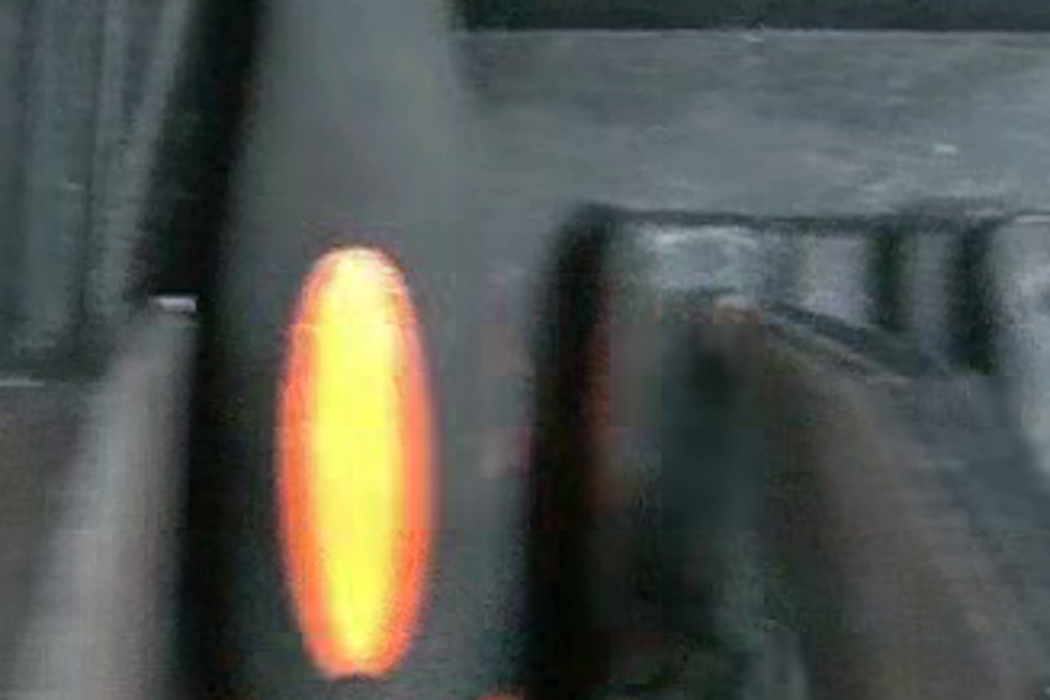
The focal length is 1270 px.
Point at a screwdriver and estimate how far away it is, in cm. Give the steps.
Pixel: (345, 463)
Edges: (236, 171), (473, 157)
Size in the image = sqrt((473 - 236)**2 + (171 - 157)**2) = 237 px
Actual size ~ 1.8 cm
Depth = focal length * actual size / size in the image = 1270 * 1.8 / 237 = 9.6 cm
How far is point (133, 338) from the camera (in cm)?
9.3
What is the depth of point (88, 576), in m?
0.071
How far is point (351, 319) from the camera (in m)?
0.092
